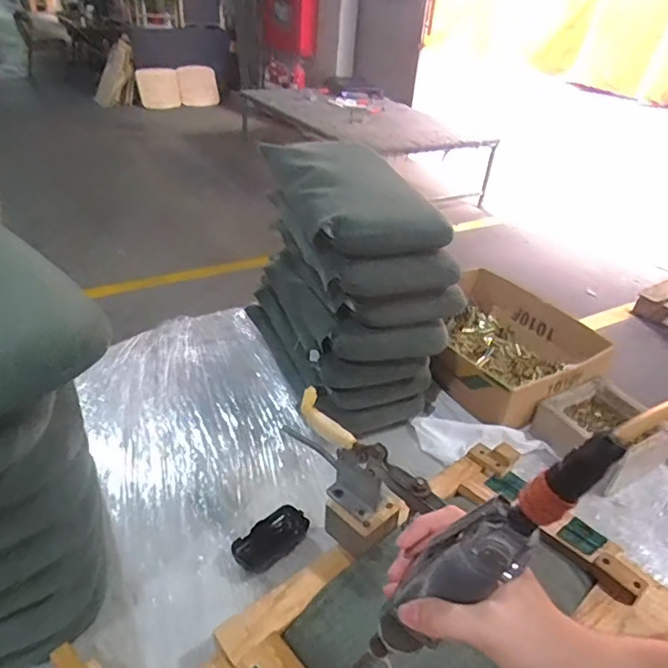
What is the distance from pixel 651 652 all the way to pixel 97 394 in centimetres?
88.7

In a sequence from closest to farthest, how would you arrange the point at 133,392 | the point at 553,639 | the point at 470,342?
the point at 553,639 → the point at 133,392 → the point at 470,342

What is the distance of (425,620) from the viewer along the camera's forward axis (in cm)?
37.6

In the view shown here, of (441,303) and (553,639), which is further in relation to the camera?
(441,303)

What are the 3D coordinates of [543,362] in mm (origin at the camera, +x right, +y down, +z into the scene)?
(423, 57, 1093)

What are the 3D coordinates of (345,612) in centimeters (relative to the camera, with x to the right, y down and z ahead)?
(1.3, 30.9, 60.2)

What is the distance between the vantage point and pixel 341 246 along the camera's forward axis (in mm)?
759

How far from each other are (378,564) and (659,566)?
40.6cm

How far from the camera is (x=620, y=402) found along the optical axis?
94.3 cm

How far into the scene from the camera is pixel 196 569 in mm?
703

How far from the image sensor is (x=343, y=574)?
64.6 centimetres

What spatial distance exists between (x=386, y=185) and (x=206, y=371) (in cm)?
49.2

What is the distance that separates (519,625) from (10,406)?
383mm

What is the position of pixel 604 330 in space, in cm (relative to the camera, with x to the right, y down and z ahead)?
(129.6, -1.6, 259.9)

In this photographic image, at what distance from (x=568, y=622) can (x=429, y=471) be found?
50.8 cm

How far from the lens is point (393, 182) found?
93.1cm

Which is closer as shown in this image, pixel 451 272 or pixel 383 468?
pixel 383 468

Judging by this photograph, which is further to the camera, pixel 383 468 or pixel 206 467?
pixel 206 467

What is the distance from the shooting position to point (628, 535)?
2.538 ft

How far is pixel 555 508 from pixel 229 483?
599 mm

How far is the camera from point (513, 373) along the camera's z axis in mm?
1084

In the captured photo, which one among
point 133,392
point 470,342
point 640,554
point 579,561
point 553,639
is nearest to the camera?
point 553,639

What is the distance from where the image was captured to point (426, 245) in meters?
0.789
